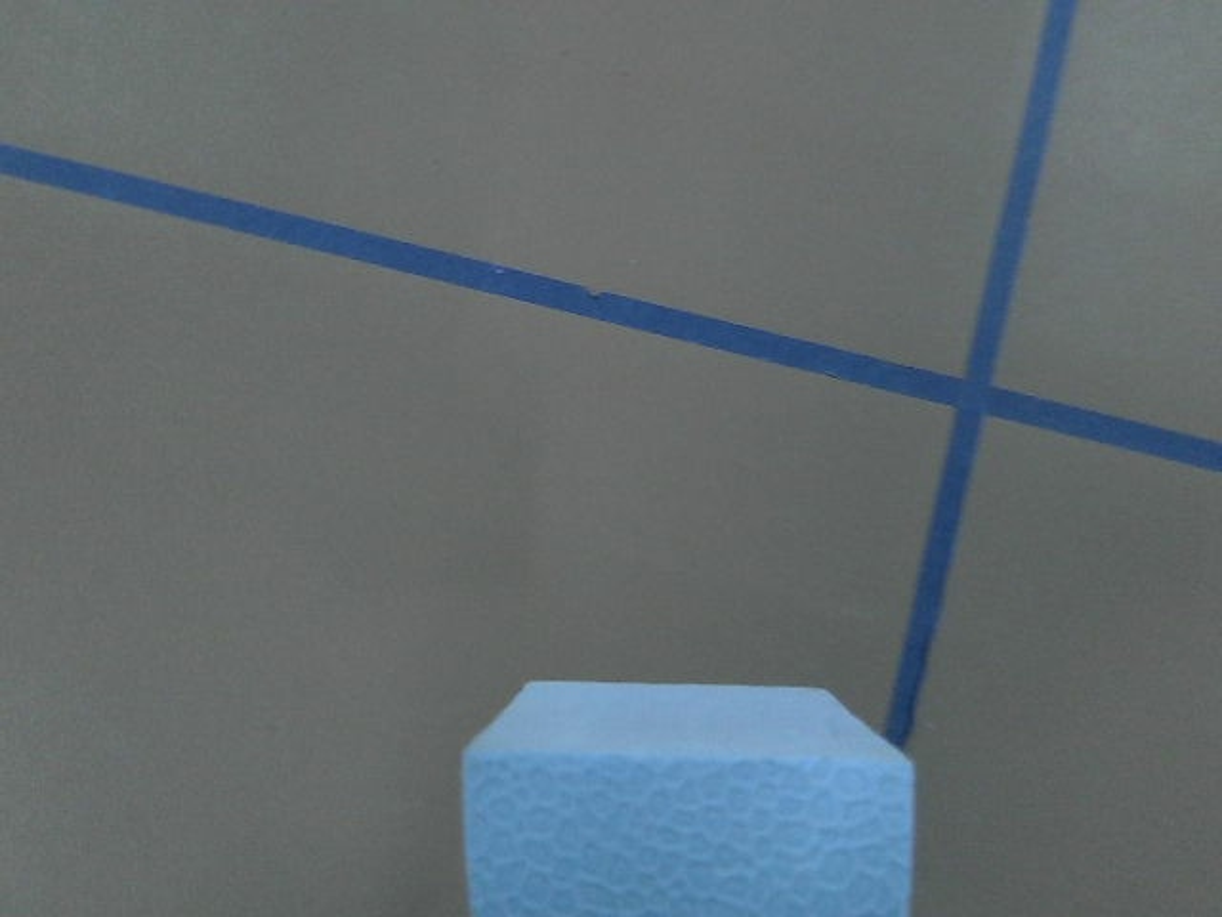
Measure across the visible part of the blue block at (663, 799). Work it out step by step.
Real span ~ 6.4 cm
Edge pixels: (464, 799), (911, 799)
Span in pixels = 911 - 464 = 447 px
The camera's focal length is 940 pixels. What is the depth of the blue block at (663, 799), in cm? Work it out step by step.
Distance from the camera = focal length * real span / span in pixels = 940 * 6.4 / 447 = 13.5 cm
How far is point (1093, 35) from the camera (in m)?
0.355
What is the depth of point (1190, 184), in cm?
35.3
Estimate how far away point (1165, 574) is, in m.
0.343
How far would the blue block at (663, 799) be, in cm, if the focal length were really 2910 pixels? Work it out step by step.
Distance from the camera = focal length * real span / span in pixels = 2910 * 6.4 / 447 = 41.7 cm
